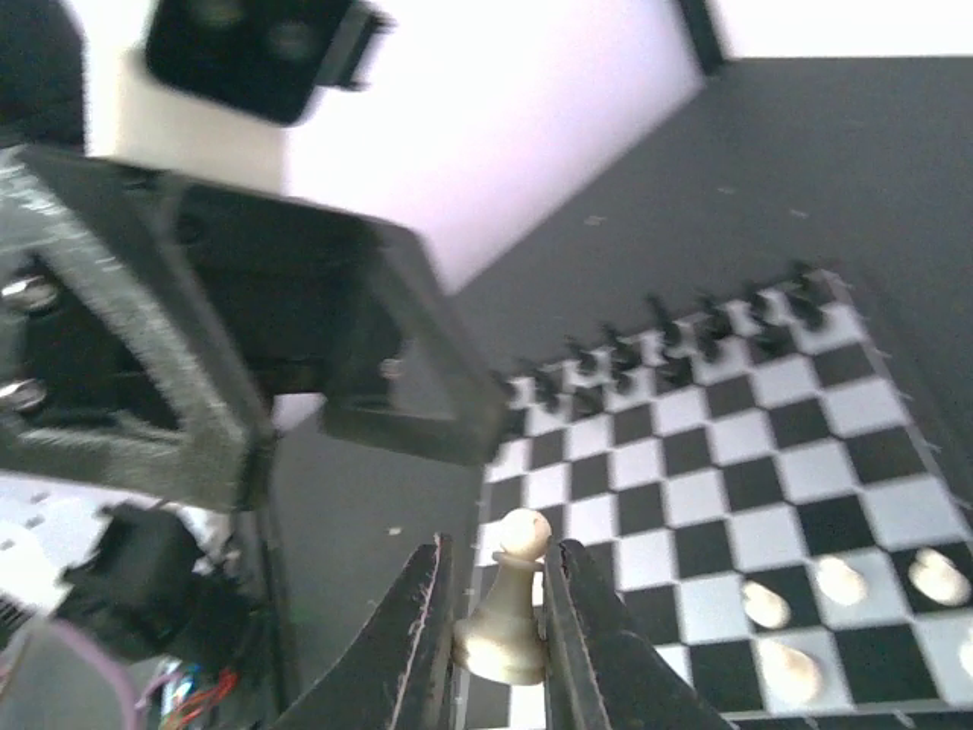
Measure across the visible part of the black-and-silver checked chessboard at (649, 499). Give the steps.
Physical span ≈ 26.3 cm
Edge pixels: (484, 499), (953, 499)
Span in the image = 953 − 484 = 469 px
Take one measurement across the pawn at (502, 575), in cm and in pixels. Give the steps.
Physical span ≈ 2.4 cm
Edge pixels: (498, 681), (505, 517)
Span in the image = √((505 − 498)² + (681 − 517)²) = 164 px
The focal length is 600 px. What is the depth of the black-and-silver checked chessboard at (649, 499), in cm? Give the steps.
Distance from the camera = focal length × physical span ÷ span in the image = 600 × 26.3 ÷ 469 = 33.6 cm
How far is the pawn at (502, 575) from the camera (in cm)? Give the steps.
Distance from the camera = focal length × physical span ÷ span in the image = 600 × 2.4 ÷ 164 = 8.8 cm
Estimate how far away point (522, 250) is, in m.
0.665
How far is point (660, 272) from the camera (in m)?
0.505
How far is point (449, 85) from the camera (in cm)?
65.7
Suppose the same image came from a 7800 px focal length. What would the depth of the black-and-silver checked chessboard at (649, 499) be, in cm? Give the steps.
Distance from the camera = focal length × physical span ÷ span in the image = 7800 × 26.3 ÷ 469 = 437.4 cm
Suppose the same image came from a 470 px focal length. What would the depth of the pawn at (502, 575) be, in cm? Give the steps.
Distance from the camera = focal length × physical span ÷ span in the image = 470 × 2.4 ÷ 164 = 6.9 cm
